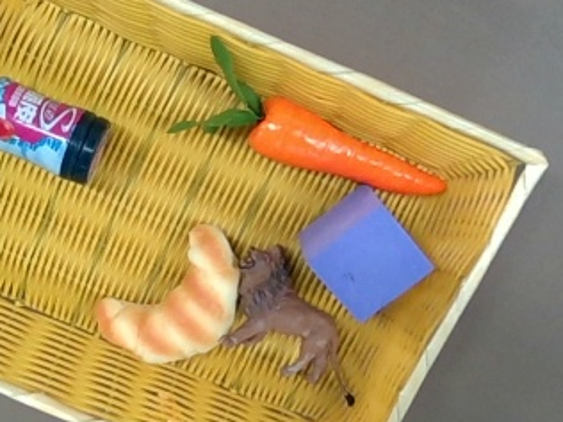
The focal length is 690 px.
1. Are the camera and the point at <191, 344> separated by more than 600 mm?
A) Yes
B) No
B
2. does the point at <59, 72> exceed 600 mm in distance from the camera
A) Yes
B) No
B
3. From the camera, how far is the point at <228, 175>?
A) 350 mm
B) 492 mm
B
4. Find the distance between the point at <560, 316> and the camera.
A) 527 mm
B) 847 mm
A
5. Depth of the point at <100, 291> from the viewer?
A) 1078 mm
B) 511 mm
B
6. What is the distance between the camera and the point at <298, 316>?
A) 154 mm
B) 86 mm
C) 275 mm
D) 491 mm
D
7. what depth is the point at <255, 72> at
A) 317 mm
B) 160 mm
C) 225 mm
D) 446 mm
D
